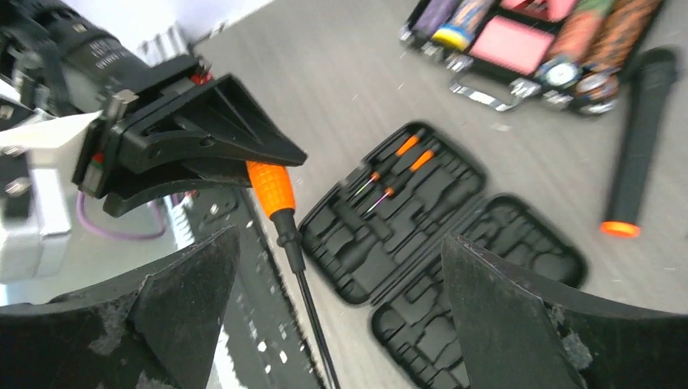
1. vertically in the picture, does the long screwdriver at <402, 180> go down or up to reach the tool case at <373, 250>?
Down
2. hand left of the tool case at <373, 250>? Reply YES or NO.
YES
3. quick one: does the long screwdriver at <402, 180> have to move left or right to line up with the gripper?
Left
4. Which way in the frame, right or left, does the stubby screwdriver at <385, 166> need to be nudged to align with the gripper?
Left
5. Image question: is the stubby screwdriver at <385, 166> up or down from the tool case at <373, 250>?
Up
